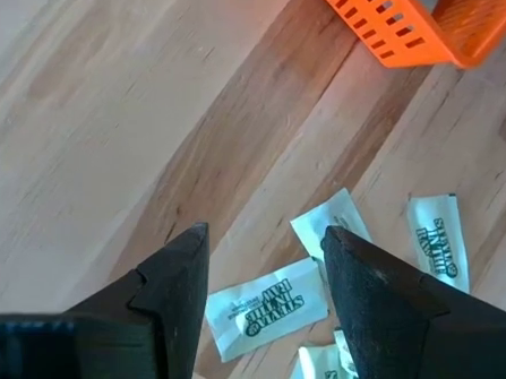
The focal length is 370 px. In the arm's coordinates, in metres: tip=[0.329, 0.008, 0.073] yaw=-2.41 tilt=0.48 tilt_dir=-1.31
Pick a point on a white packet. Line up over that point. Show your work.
White packet: at (265, 307)
Where the gripper would land: (224, 231)
Offset right in the picture: about 0.021 m
Offset up in the picture: about -0.039 m
Picture right, in the arm's axes = (cos(yaw), sin(yaw)) = (cos(-2.41), sin(-2.41)) = (-0.744, -0.668)
Picture up, in the arm's axes = (-sin(yaw), cos(yaw)) = (0.668, -0.744)
Move = offset right * picture right + offset up * picture up = 0.021 * (-0.744, -0.668) + (-0.039) * (0.668, -0.744) = (-0.042, 0.015) m
Target = tip + move = (0.329, 0.008) + (-0.042, 0.015) = (0.287, 0.023) m
Length of the move = sqrt((-0.042)^2 + 0.015^2) = 0.045 m
Lined up to begin with (within 0.02 m)? 0.045 >= 0.02, so no
